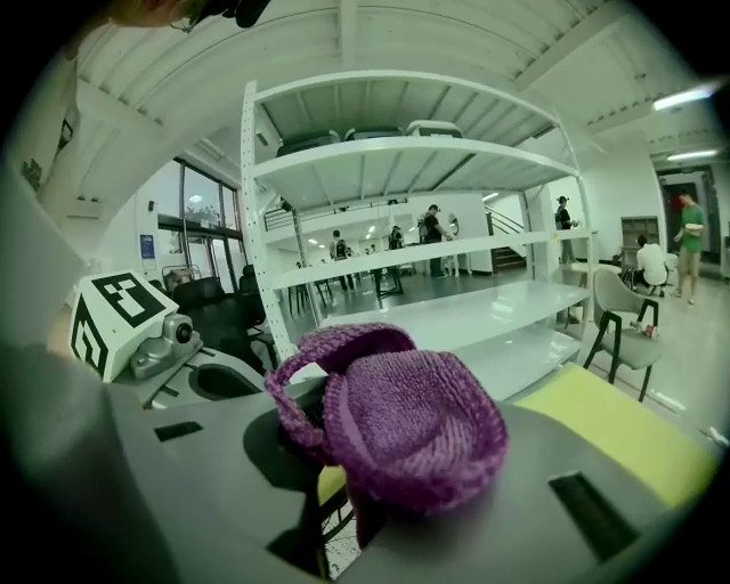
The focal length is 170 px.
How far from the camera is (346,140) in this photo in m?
0.649

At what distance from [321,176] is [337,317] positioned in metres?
0.871

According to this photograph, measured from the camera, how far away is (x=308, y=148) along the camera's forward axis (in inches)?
23.44

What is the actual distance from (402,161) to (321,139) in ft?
1.211

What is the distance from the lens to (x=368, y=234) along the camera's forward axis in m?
6.082

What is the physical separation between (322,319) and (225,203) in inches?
245.95

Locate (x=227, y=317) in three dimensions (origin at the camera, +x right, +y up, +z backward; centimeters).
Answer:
(-92.7, -17.3, -95.7)

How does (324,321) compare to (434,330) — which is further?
(324,321)

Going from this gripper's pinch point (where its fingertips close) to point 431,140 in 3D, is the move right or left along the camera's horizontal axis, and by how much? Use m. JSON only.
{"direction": "right", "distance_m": 0.249}

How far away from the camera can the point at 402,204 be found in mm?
5459

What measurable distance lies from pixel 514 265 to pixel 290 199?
438.7 cm

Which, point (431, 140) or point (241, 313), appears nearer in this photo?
point (431, 140)

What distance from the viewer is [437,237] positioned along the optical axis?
138.98 inches

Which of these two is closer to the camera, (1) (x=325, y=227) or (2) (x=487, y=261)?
(2) (x=487, y=261)

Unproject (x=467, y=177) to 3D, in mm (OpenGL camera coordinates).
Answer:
(616, 706, -863)

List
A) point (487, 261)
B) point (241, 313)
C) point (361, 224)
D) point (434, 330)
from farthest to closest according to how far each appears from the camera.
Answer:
point (361, 224) > point (487, 261) > point (241, 313) > point (434, 330)

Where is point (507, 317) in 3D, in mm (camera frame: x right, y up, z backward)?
(698, -130, -719)

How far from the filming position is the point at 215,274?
3.798 m

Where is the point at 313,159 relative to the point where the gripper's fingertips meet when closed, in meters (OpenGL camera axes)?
(-0.180, 0.511, -0.389)

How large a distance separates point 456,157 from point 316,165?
2.093 ft

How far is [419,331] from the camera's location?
2.596ft

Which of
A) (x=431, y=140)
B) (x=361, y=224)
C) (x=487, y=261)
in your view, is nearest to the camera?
(x=431, y=140)

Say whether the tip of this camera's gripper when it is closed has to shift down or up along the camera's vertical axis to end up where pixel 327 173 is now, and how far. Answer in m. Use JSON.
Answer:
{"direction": "up", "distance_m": 0.567}

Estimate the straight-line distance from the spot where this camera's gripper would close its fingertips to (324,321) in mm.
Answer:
1119

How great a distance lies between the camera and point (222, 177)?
151.68 inches

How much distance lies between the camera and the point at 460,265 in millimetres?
3819

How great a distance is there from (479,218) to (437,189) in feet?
9.110
